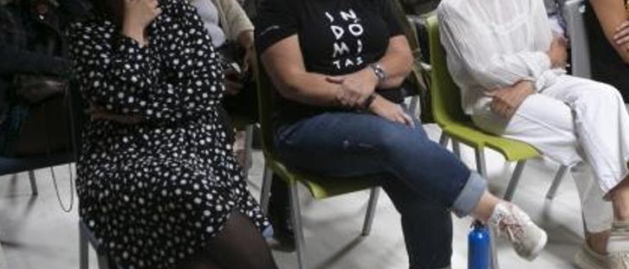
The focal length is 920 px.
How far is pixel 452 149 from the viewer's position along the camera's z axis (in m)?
3.53

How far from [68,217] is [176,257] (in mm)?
1406

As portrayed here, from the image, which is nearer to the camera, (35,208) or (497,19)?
(497,19)

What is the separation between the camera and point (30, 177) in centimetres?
350

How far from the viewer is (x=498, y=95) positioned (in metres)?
2.74

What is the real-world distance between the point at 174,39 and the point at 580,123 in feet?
3.82

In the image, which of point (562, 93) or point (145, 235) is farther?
point (562, 93)

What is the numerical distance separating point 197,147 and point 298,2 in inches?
21.1

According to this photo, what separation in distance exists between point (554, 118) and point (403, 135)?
0.58 meters

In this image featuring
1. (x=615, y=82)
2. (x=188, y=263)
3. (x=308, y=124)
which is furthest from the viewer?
(x=615, y=82)

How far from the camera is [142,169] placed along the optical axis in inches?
82.6

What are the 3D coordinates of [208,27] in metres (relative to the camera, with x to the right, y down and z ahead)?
(-0.37, -0.37, 3.19)

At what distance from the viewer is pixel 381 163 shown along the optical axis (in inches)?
91.3

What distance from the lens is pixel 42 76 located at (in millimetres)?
2728

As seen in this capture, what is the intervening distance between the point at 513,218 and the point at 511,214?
0.5 inches

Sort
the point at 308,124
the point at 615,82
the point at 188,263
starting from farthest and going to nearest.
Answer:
the point at 615,82
the point at 308,124
the point at 188,263

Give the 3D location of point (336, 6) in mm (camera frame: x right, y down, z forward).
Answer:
(61, -357, 2572)

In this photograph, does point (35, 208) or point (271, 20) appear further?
point (35, 208)

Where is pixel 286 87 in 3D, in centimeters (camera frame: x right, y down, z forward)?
(-8, -12, 244)

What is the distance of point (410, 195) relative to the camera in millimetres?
2323

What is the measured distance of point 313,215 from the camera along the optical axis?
329 cm

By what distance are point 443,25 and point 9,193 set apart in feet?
6.06

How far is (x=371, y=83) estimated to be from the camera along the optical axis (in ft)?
8.21
